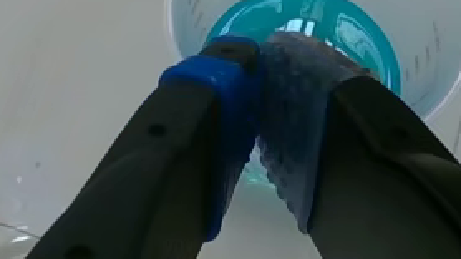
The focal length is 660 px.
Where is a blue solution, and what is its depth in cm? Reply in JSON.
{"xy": [317, 12], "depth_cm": 25.7}
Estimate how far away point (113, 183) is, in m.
0.080
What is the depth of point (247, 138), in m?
0.124
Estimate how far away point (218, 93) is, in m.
0.105
